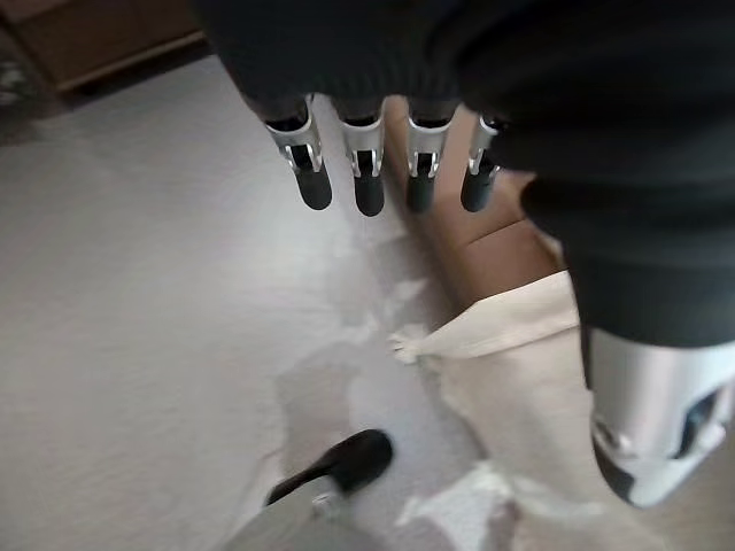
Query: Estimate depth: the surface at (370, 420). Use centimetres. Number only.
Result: 59.5
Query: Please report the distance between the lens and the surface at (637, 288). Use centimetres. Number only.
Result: 6.3
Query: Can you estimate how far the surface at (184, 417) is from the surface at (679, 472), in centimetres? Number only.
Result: 66.6
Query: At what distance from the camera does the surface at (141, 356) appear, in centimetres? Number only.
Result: 63.1
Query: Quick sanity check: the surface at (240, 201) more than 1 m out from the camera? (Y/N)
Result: N
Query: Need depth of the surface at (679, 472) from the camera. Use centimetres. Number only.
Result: 8.3
